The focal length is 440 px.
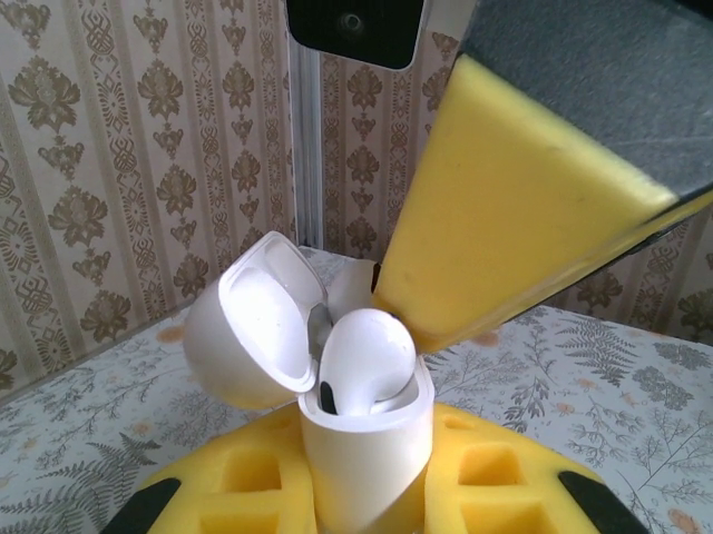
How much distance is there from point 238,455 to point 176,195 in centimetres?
62.4

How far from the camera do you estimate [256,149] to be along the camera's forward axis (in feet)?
2.44

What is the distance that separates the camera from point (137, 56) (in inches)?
20.88

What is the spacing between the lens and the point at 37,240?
478mm

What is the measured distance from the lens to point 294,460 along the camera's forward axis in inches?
2.57

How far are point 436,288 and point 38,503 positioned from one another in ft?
1.43

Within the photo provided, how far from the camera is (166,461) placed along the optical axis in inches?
15.27

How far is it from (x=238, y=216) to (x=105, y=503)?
0.48m

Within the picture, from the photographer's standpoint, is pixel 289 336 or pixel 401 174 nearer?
pixel 289 336

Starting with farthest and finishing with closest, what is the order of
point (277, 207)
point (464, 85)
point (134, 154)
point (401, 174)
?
point (277, 207), point (401, 174), point (134, 154), point (464, 85)

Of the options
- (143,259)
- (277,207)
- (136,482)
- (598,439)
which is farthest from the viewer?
(277,207)

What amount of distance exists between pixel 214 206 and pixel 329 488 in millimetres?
682

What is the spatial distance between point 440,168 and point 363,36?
8.8cm

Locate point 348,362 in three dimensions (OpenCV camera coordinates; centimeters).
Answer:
(-0.2, 1.4, 6.4)

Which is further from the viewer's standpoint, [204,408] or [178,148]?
[178,148]

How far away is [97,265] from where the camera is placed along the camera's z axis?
545mm

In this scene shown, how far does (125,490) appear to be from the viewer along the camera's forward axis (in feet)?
1.18

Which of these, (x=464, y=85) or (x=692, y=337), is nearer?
(x=464, y=85)

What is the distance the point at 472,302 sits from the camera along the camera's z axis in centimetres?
6.3

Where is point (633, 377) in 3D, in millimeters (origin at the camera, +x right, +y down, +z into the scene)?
(320, 129, 504)

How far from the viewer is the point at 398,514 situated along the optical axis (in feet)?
0.21

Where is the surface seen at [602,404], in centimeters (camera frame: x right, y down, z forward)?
(26.0, 14.7, 46.3)

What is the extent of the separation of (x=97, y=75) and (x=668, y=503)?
0.71 meters
